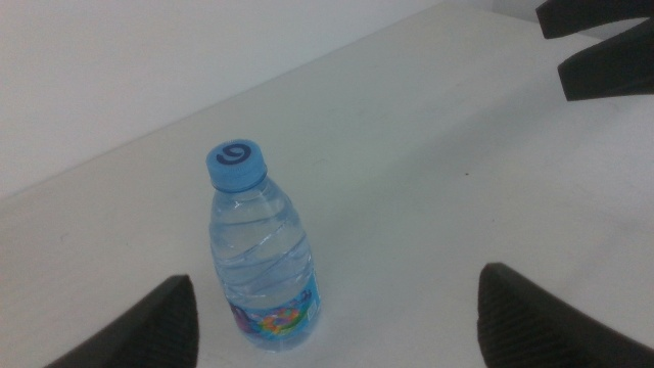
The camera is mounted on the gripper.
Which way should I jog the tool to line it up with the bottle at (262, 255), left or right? left
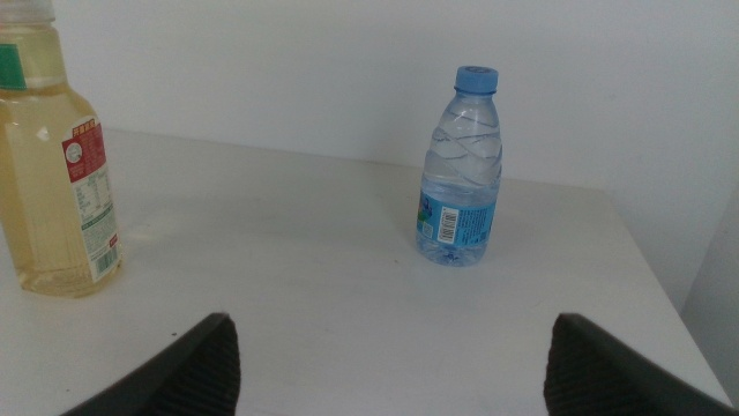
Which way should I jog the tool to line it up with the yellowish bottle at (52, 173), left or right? left
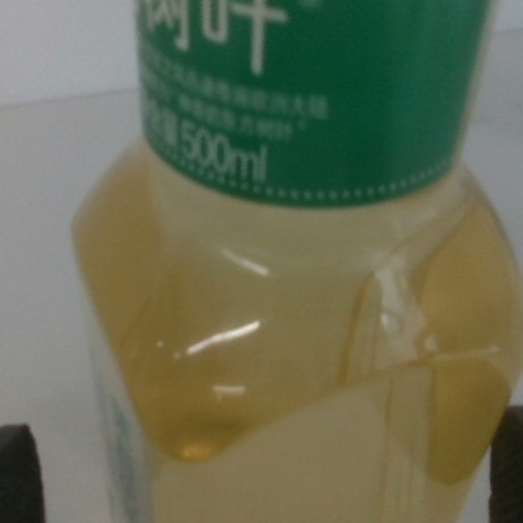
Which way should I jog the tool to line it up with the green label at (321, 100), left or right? right
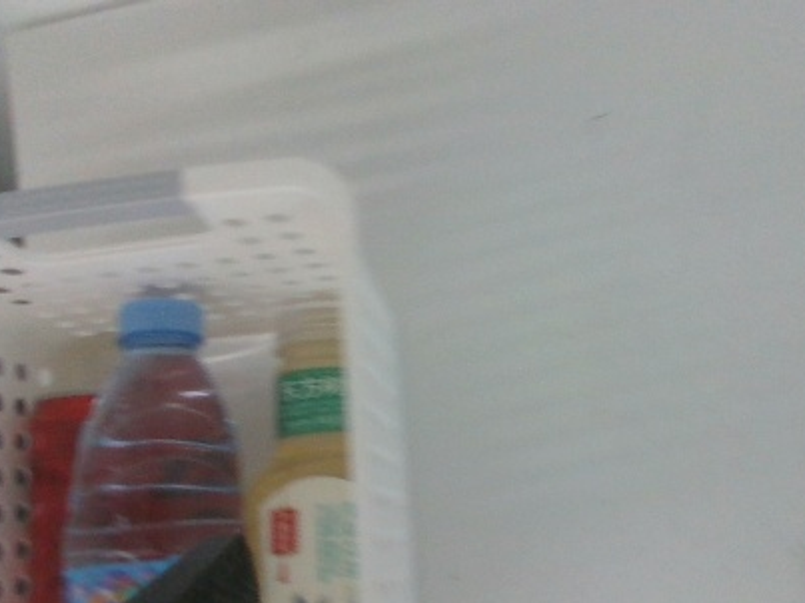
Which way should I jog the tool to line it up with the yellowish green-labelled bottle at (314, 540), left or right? left
